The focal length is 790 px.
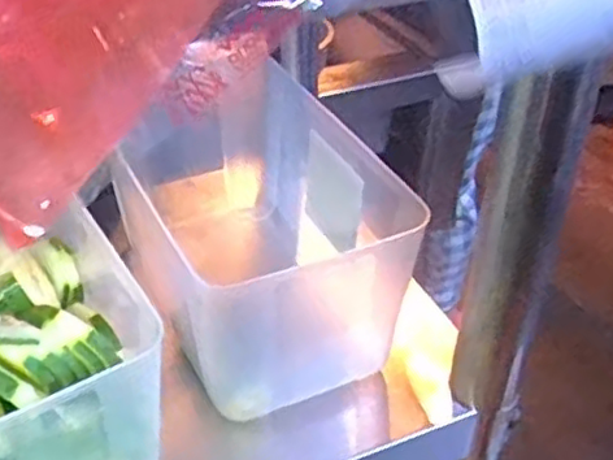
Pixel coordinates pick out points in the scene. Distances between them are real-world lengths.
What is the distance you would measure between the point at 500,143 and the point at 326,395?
6.83 inches

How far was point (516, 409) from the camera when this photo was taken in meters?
0.446

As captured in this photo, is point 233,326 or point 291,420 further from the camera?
point 291,420

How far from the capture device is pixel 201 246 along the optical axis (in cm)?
55.8

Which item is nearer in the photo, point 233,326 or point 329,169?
point 233,326

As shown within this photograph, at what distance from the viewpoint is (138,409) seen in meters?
0.342

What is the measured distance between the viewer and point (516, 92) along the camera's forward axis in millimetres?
330

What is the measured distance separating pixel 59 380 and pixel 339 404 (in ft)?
0.537

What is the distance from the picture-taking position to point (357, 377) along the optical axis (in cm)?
44.1

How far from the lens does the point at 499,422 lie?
1.473 ft

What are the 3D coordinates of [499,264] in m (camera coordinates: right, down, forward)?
(0.093, 0.017, 0.386)

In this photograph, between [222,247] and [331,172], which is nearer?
[331,172]

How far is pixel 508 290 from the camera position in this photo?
392 millimetres

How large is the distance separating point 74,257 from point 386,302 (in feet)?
0.554

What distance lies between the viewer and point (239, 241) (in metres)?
0.560

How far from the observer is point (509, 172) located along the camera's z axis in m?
0.356

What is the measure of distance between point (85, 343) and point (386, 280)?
0.152 m

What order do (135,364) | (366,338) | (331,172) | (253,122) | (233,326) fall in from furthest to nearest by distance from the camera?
(253,122) → (331,172) → (366,338) → (233,326) → (135,364)

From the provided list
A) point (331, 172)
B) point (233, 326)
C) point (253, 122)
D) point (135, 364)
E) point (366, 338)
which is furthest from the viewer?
point (253, 122)

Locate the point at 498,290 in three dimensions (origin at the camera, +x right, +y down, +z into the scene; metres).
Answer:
(0.095, 0.030, 0.396)

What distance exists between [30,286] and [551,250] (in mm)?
251

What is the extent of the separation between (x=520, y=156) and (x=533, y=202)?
2.3 cm

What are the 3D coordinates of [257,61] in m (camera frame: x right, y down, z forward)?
(-0.032, -0.111, 0.520)
